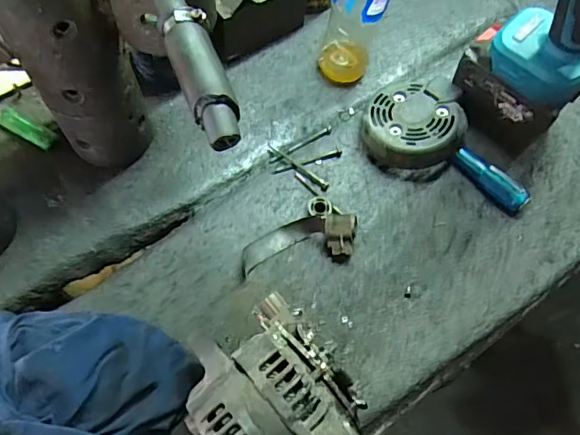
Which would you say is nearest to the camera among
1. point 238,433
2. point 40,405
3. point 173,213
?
point 238,433

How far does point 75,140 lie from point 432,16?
0.48m

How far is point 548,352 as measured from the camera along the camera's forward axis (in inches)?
52.03

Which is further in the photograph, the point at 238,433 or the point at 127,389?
the point at 127,389

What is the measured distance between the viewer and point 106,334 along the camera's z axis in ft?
1.40

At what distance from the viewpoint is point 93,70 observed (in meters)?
0.43

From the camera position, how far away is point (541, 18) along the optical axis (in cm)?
48.6

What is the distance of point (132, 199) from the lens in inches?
21.29

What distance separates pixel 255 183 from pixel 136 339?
20.6 cm

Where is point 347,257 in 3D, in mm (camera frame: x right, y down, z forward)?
(60, 41, 516)

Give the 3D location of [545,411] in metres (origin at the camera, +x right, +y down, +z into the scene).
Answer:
(0.667, 0.507, 1.289)

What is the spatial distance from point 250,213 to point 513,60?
30.4cm

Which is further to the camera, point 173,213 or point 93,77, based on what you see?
point 173,213

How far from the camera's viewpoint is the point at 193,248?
51.8 cm

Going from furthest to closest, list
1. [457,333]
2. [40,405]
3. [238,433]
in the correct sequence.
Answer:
[457,333] > [40,405] > [238,433]

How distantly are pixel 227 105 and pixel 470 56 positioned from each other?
0.34m

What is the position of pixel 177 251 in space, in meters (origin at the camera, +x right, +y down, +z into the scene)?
(-0.118, 0.036, 0.516)

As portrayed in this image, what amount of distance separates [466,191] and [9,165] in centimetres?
51.0

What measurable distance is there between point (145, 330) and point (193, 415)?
0.433 ft

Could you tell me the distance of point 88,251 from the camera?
513mm

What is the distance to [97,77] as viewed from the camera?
0.44 m

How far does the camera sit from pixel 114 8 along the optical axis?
0.40 metres

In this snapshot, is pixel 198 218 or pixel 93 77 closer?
pixel 93 77
